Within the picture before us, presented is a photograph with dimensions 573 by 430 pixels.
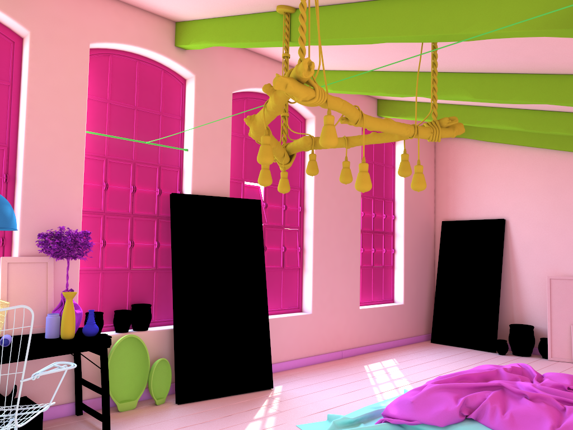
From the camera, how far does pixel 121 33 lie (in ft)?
16.8

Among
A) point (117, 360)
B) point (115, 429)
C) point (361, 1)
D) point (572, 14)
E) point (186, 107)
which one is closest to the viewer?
point (572, 14)

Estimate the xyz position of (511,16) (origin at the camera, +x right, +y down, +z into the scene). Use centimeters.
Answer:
(129, -117, 285)

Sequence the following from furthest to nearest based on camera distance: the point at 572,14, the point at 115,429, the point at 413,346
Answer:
the point at 413,346 > the point at 115,429 > the point at 572,14

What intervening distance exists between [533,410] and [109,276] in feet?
13.5

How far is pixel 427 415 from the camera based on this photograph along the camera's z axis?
425 cm

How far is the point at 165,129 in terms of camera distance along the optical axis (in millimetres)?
5709

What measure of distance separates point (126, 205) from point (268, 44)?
2283mm

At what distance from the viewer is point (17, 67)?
4625mm

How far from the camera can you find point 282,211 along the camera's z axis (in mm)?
6952

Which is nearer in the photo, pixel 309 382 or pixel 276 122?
pixel 309 382

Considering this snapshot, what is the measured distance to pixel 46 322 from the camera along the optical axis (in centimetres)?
415

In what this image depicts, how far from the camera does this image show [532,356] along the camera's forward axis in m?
7.79

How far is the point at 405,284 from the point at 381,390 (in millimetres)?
3218

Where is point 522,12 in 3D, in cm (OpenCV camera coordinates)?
(134, -118, 281)

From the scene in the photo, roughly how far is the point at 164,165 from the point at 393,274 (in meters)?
4.77

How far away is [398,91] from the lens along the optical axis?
5.77 metres

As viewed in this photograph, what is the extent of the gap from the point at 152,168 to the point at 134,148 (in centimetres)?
30

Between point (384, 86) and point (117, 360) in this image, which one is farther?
point (384, 86)

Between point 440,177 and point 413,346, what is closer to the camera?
point 413,346

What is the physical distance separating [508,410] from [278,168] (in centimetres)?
417

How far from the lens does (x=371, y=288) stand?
8327mm

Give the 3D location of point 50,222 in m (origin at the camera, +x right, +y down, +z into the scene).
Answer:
(-2.19, 0.02, 4.60)
